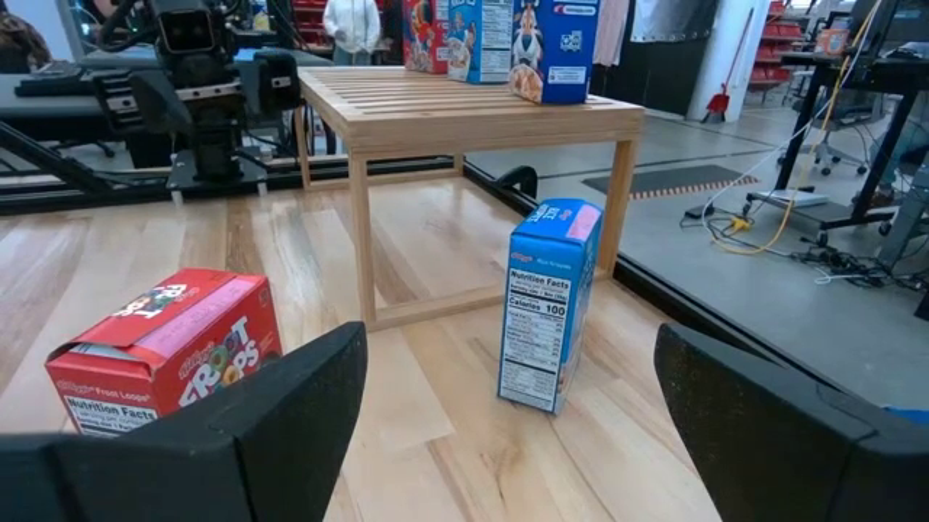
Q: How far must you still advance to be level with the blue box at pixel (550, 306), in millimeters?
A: 151 mm
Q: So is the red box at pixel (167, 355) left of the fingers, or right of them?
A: Left
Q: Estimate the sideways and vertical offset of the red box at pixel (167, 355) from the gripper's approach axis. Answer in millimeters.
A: 114 mm left, 30 mm down
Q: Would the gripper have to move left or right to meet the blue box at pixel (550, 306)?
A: Right
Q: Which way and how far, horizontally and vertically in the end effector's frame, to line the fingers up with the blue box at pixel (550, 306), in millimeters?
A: 37 mm right, 62 mm down
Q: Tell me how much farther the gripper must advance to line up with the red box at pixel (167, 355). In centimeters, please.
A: 4.4 cm
